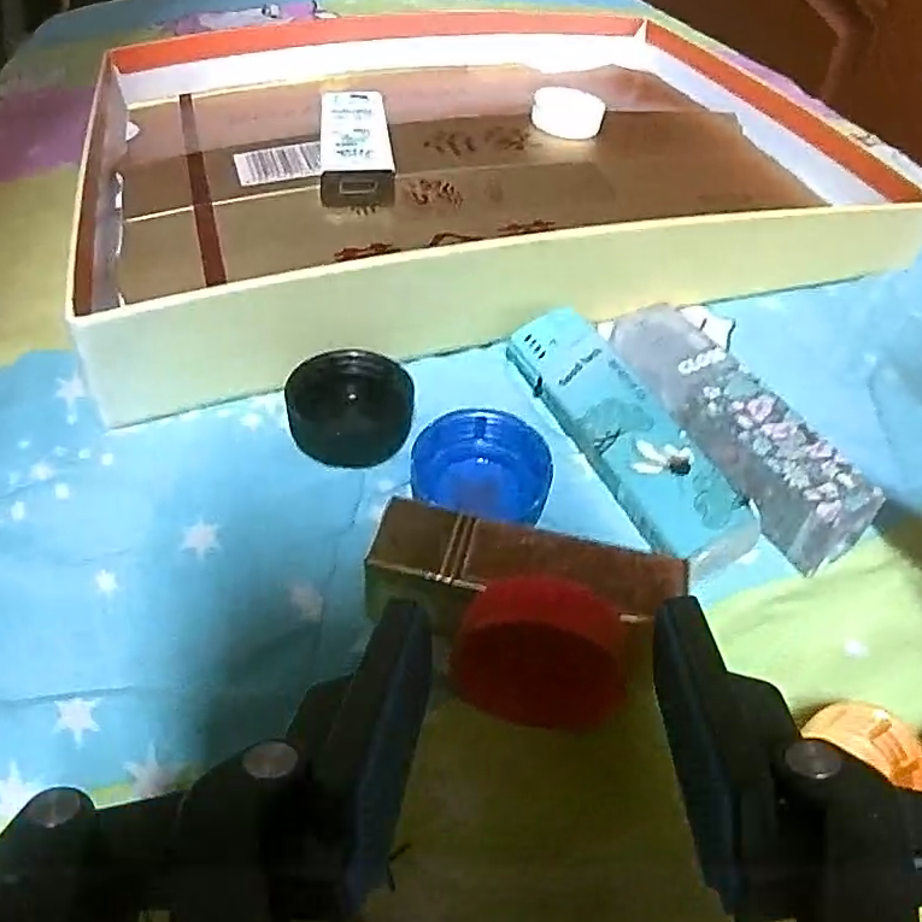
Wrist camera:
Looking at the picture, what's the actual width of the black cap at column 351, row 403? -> About 2.9 cm.
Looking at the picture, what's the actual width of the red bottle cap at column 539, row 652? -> About 2.8 cm.
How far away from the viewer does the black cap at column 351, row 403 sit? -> About 16.3 cm.
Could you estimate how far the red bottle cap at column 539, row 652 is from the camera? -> About 11.5 cm.
